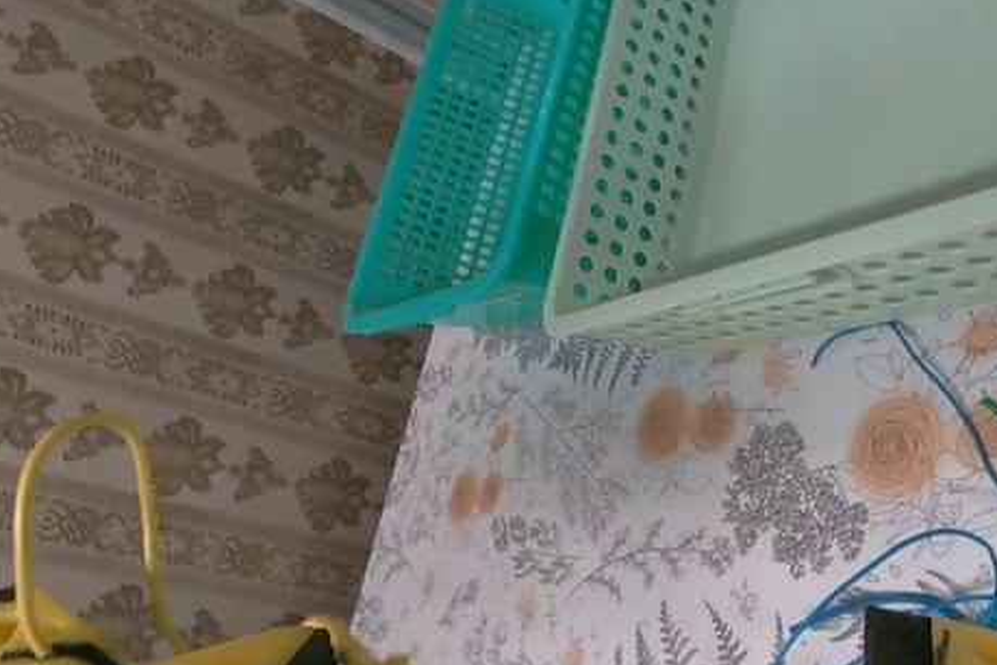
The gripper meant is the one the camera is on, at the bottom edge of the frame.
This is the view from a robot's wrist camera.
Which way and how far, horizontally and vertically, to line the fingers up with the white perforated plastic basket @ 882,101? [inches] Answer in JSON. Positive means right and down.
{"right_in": 5.2, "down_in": -0.3}
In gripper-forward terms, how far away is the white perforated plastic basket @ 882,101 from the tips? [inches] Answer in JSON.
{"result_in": 12.8}
